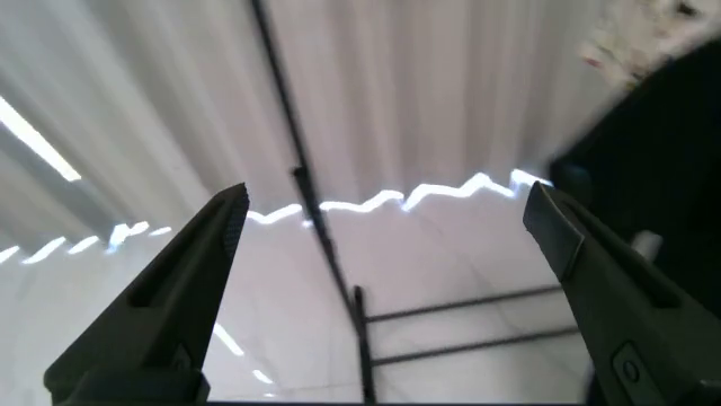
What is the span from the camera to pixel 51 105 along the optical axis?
3.778 ft

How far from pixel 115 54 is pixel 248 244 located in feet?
2.657

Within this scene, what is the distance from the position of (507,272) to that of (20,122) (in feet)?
5.705

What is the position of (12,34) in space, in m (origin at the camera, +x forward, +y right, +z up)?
(0.988, -0.950, 0.466)

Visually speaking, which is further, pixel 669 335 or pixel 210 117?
pixel 210 117

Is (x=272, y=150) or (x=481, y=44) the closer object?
(x=481, y=44)

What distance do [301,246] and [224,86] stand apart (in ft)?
2.186

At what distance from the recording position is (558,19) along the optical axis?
42.61 inches

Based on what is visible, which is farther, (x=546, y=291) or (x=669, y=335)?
(x=546, y=291)

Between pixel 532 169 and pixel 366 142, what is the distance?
2.307ft

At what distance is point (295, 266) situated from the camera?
1432mm

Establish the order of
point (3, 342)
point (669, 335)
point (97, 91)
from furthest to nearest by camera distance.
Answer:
point (3, 342) > point (97, 91) > point (669, 335)

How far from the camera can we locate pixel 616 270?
15.0cm

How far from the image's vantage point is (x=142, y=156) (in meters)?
1.316

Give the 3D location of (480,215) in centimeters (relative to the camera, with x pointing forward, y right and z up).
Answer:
(146.6, 48.2, -4.5)

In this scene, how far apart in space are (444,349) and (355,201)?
700mm

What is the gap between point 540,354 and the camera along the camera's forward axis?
1103 millimetres

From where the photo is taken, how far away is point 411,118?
1321 mm

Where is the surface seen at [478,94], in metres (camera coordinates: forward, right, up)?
(1.266, 0.410, 0.382)

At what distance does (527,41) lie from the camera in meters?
1.135

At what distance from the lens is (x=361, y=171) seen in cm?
148.1

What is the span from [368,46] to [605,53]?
625 mm

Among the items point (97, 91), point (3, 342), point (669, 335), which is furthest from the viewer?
point (3, 342)
